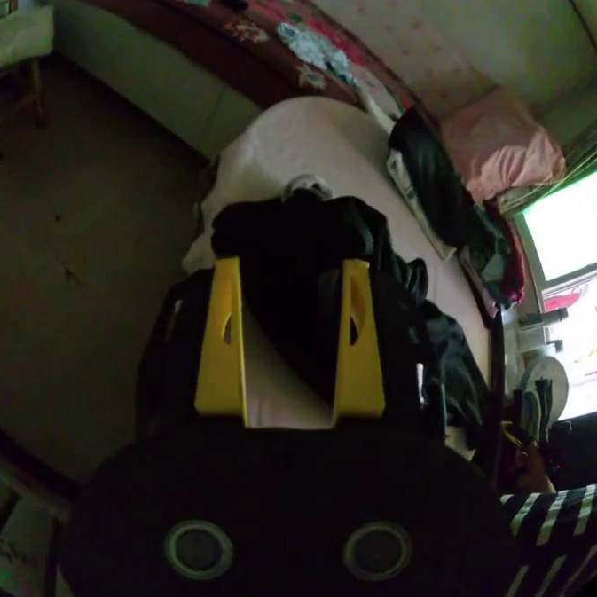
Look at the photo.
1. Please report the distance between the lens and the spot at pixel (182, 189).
1.35 m
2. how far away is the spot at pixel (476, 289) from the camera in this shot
1.02 m
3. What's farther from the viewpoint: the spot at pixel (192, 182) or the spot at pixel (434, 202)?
the spot at pixel (192, 182)
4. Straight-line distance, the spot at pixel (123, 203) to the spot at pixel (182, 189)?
0.38 m
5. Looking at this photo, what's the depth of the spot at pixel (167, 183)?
1.29 m
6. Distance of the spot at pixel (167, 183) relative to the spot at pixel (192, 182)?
0.16 m
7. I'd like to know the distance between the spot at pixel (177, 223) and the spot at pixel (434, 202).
1.30 m
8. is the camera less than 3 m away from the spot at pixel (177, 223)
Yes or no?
yes
